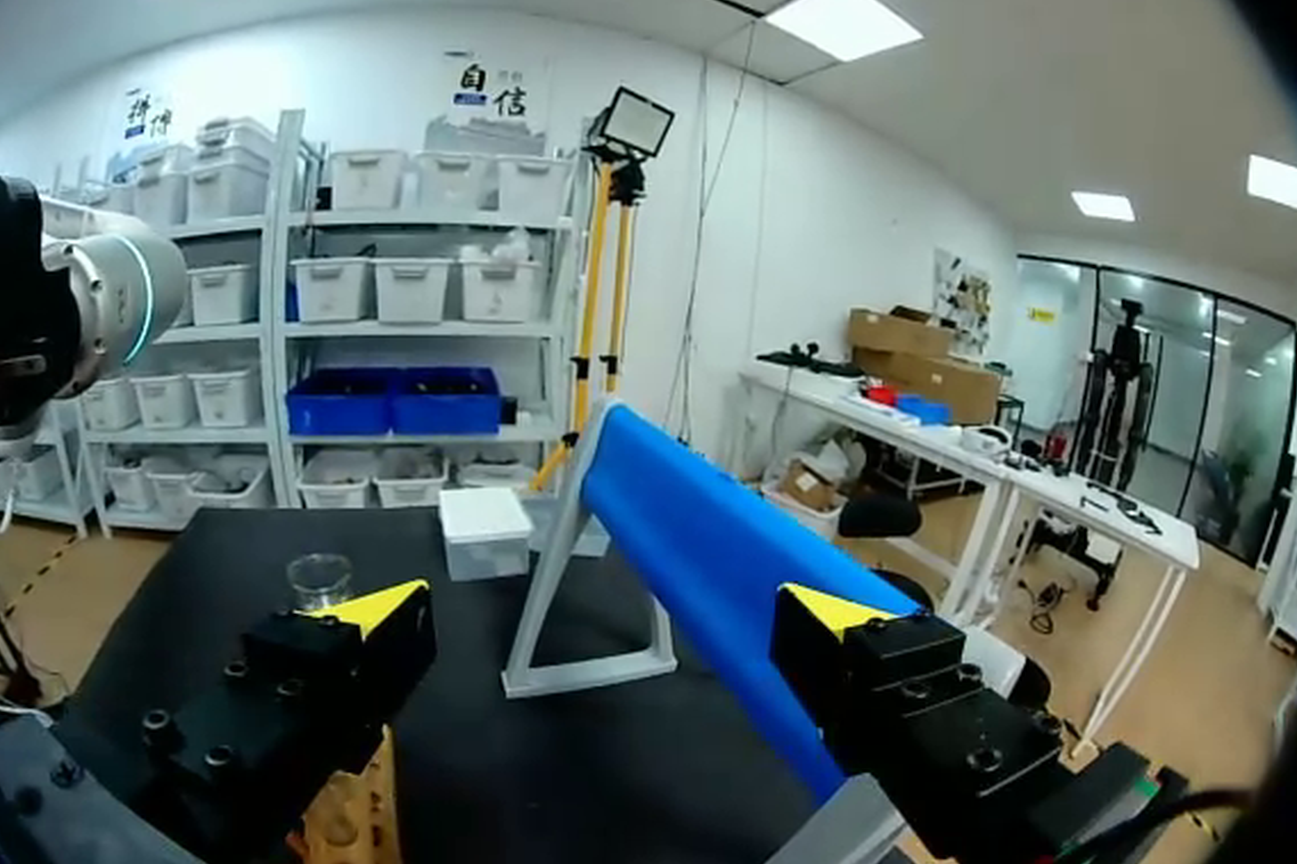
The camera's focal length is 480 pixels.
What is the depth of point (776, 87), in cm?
241.3
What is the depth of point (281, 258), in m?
1.403
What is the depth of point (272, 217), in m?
1.340
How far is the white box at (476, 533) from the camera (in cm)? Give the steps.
Actual size ≈ 10.6 cm
Edges: (443, 537), (532, 527)
Size in pixels = √((532 - 443)² + (537 - 527)²) = 90 px
Depth = focal length · actual size / size in pixels = 480 · 10.6 / 90 = 56.5 cm
